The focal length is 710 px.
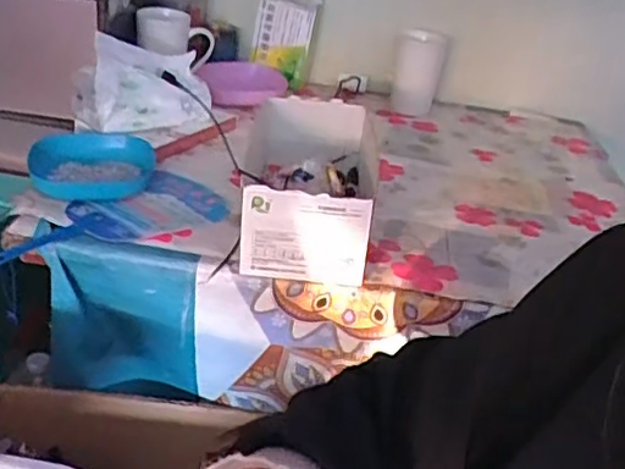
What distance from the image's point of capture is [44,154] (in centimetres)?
80.3

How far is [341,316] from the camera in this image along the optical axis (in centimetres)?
70.4

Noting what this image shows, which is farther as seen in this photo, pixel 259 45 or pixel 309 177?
pixel 259 45

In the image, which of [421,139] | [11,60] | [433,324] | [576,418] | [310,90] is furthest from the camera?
[310,90]

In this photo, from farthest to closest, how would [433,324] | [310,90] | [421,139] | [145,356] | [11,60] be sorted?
1. [310,90]
2. [421,139]
3. [11,60]
4. [145,356]
5. [433,324]

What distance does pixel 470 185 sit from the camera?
904 millimetres

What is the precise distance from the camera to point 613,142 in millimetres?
1149

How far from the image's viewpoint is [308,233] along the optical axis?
655 mm

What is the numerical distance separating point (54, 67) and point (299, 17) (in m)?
0.366

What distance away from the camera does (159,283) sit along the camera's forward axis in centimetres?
70.2

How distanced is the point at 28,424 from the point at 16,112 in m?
0.402

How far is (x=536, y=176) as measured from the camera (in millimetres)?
958

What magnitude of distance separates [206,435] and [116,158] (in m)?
0.335

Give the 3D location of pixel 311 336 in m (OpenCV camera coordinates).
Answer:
(-0.001, 0.104, 0.720)

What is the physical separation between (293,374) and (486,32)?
1.671ft

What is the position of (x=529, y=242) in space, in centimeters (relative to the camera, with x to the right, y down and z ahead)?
(24.2, 0.9, 79.8)

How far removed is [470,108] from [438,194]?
31.8cm

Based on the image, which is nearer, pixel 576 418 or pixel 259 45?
pixel 576 418

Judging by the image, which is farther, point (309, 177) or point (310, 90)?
point (310, 90)

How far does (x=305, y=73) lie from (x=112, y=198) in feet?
1.681

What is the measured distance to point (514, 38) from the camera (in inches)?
37.34

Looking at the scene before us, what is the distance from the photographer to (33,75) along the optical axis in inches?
36.25

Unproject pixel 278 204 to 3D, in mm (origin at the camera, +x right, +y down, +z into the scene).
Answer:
(-30, -27, 639)
